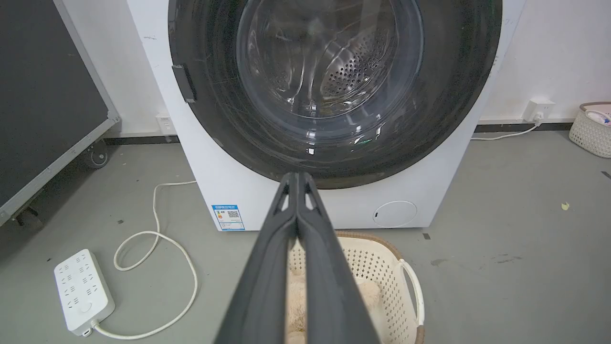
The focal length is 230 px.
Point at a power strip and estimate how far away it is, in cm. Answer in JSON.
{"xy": [86, 299], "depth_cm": 54.4}
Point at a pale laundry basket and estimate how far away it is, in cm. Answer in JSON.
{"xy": [376, 263], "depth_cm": 51.8}
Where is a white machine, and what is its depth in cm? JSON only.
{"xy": [330, 89], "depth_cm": 45.5}
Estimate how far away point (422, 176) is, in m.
0.532
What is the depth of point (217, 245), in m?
0.673
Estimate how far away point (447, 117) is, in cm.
39.2
